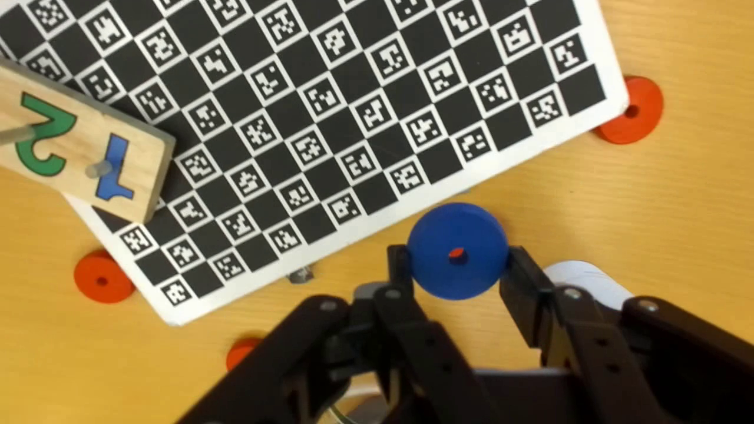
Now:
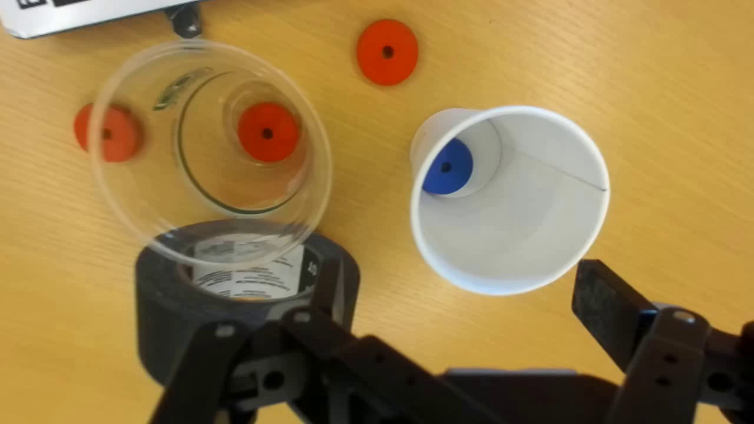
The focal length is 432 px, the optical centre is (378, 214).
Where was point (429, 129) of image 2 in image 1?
hidden
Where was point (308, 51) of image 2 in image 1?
hidden
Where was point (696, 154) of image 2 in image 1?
out of view
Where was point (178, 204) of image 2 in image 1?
hidden
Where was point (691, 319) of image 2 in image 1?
on the gripper
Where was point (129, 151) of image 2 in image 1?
hidden
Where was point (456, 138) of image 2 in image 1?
hidden
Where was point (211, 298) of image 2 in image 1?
out of view
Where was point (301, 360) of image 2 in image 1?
on the gripper
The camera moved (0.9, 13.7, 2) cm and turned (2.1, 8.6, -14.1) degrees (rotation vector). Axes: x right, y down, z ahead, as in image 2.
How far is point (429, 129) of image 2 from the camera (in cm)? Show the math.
Match in image 1: hidden, so can't triangulate
Depth ~ 24.8 cm
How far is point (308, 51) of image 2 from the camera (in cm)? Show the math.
Match in image 1: hidden, so can't triangulate
Depth ~ 26.1 cm
